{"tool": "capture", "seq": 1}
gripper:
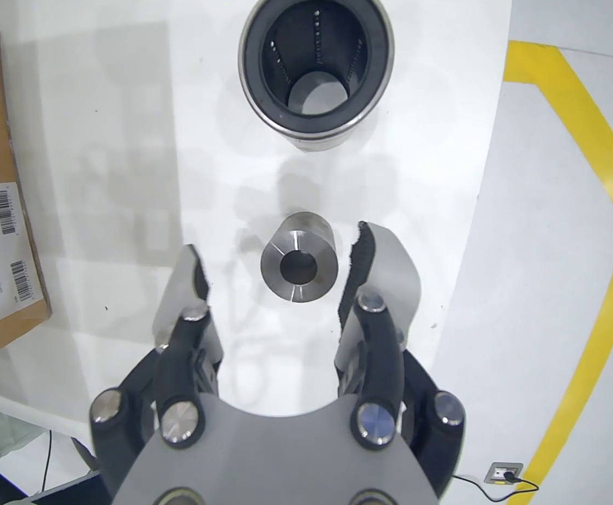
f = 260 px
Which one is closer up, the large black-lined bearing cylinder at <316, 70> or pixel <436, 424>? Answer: pixel <436, 424>
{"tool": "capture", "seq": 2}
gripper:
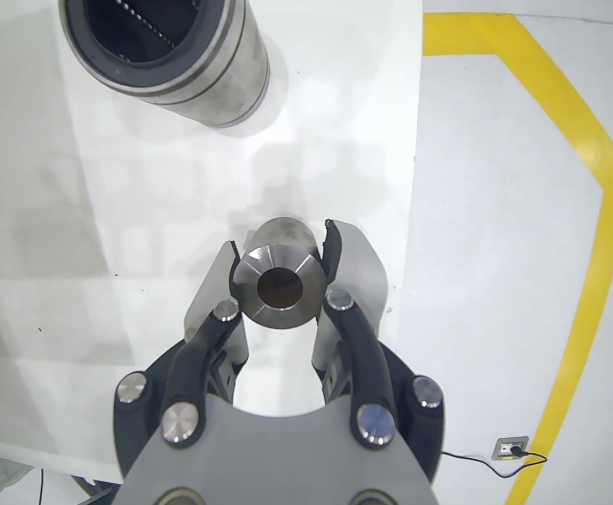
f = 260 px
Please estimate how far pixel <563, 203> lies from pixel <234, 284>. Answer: 967mm
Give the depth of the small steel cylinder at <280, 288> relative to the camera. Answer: 100mm
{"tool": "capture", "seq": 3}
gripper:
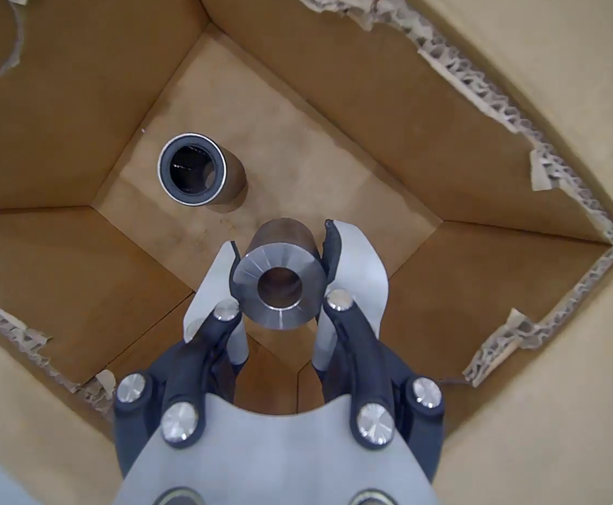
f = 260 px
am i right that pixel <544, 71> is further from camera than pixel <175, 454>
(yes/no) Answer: yes
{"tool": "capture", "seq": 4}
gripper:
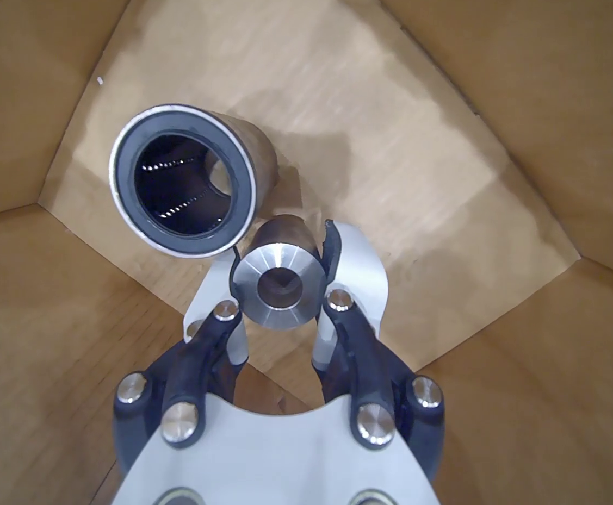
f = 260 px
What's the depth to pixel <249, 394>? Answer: 181mm
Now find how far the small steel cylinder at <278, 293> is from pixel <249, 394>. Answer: 121mm
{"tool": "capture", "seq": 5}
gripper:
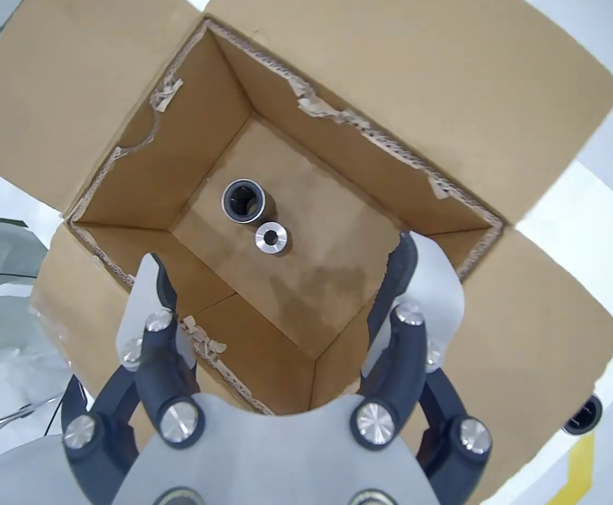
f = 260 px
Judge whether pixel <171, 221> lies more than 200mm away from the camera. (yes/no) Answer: yes
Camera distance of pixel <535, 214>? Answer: 328mm
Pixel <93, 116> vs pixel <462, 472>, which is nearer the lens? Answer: pixel <462, 472>
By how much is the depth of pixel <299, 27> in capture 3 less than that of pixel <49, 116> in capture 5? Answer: 54mm
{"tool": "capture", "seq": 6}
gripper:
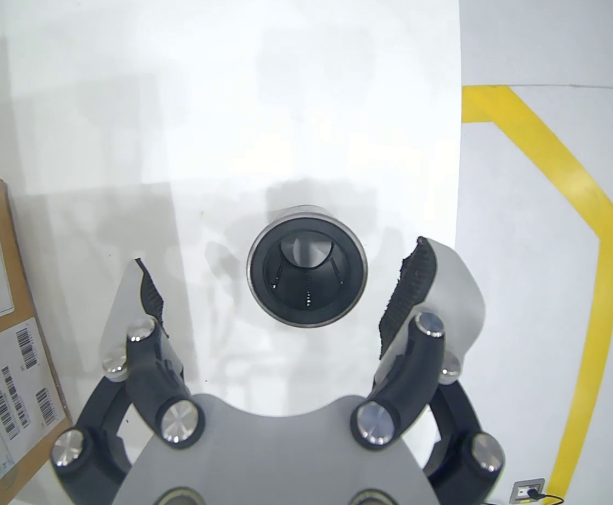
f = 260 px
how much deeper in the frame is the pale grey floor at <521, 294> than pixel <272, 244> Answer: 671mm
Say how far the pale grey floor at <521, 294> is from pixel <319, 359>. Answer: 864mm
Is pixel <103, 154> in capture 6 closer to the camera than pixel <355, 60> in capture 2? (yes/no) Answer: no
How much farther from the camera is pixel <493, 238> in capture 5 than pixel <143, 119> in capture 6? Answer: 31mm
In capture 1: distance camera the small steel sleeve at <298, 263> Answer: 126mm
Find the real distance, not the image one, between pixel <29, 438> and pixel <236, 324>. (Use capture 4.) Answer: 99mm
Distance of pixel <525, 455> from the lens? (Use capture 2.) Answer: 970mm
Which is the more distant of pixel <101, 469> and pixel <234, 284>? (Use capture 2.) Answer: pixel <101, 469>
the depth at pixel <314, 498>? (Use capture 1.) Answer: 49mm
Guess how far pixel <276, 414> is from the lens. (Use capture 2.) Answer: 194mm
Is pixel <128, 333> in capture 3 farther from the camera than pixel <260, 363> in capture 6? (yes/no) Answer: no
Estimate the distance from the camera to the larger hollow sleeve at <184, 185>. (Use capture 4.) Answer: 114mm
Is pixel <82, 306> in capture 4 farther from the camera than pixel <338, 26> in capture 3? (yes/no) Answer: yes
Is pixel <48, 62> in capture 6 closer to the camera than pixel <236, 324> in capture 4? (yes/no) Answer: no
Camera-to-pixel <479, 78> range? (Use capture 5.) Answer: 168mm
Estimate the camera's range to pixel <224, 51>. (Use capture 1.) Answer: 139mm
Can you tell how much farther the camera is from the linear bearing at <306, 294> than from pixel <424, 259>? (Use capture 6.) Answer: 25mm
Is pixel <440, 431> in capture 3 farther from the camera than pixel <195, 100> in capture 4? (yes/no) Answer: no
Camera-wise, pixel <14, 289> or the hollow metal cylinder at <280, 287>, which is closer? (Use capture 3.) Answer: the hollow metal cylinder at <280, 287>
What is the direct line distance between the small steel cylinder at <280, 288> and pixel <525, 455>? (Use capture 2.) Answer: 1446mm
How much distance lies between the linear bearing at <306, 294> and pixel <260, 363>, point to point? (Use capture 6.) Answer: 107mm
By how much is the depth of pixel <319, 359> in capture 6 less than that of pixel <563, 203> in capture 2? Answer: 508mm
